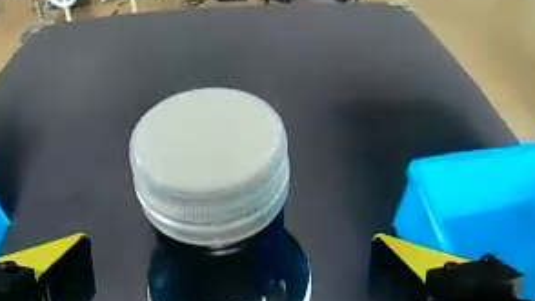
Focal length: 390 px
Is the cap at (206,150)'s width bigger than 2 centimeters?
A) No
B) Yes
B
